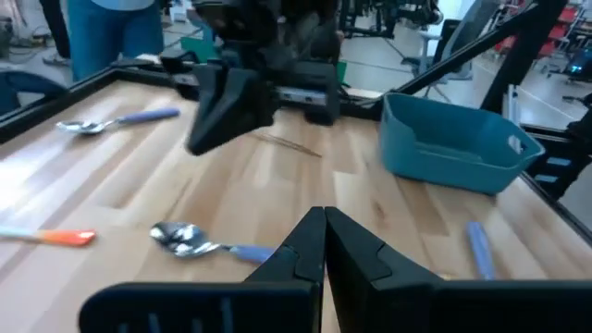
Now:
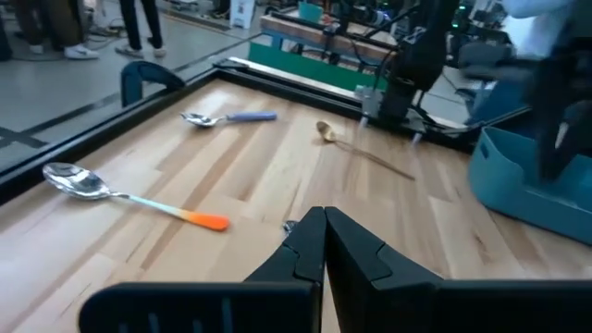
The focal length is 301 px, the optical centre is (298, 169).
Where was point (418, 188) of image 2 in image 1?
[324, 165]
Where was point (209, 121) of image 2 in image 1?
[93, 127]
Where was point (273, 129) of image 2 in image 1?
[173, 126]
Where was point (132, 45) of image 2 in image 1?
[62, 54]
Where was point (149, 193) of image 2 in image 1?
[1, 218]
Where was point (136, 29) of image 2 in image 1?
[65, 36]
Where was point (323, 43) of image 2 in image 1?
hidden
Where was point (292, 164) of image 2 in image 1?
[187, 160]
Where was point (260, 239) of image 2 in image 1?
[129, 247]
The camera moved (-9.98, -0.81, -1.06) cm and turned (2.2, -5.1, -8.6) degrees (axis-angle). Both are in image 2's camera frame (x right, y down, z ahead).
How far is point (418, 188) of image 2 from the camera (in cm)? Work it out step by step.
In image 1: (324, 165)
Lens distortion: small
Corrected for the turn = (324, 165) rotated by (-2.2, 5.1, 8.6) degrees = (351, 183)
Parallax in x = 351 - 418 = -67 px
Pixels from centre = 351 - 298 = 53 px
Depth = (focal length × move right - pixels from centre × move ahead) / parallax = (301 × (-9.98) - 53 × (-1.06)) / (-67) = (-3003.98 - (-56.18)) / (-67) = -2947.8 / (-67) = 44.0 cm
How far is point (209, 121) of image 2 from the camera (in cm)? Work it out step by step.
In image 1: (93, 127)
Lens distortion: small
Corrected for the turn = (93, 127) rotated by (-2.2, 5.1, 8.6) degrees = (138, 114)
Parallax in x = 138 - 209 = -71 px
Pixels from centre = 138 - 298 = -160 px
Depth = (focal length × move right - pixels from centre × move ahead) / parallax = (301 × (-9.98) - (-160) × (-1.06)) / (-71) = (-3003.98 - 169.6) / (-71) = -3173.58 / (-71) = 44.7 cm
